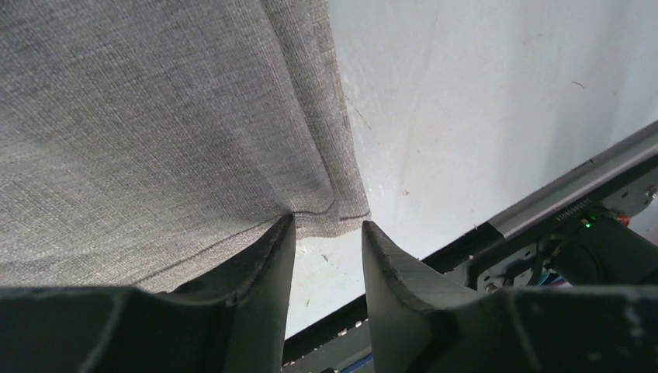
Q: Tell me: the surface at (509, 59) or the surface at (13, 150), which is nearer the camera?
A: the surface at (13, 150)
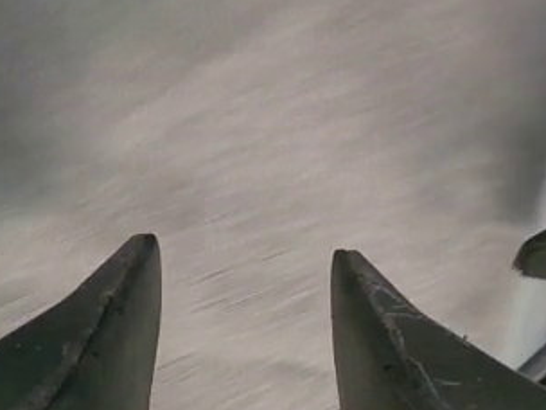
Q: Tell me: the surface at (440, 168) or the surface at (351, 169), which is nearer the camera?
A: the surface at (351, 169)
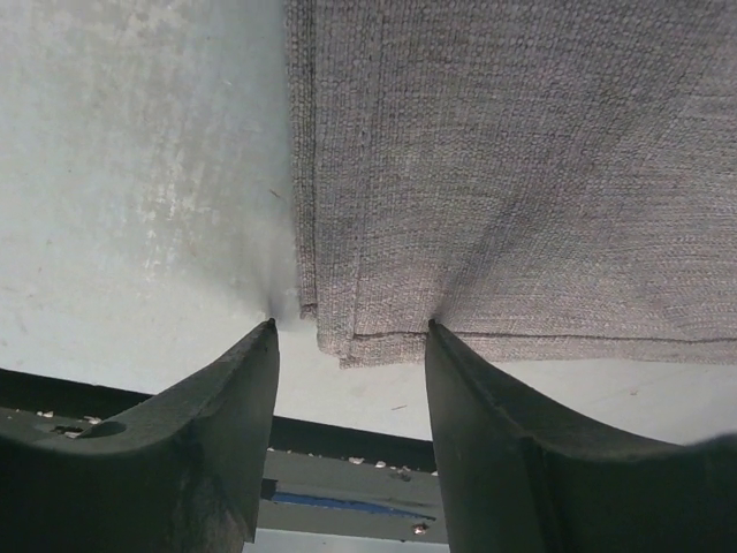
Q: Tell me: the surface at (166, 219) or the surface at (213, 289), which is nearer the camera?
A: the surface at (166, 219)
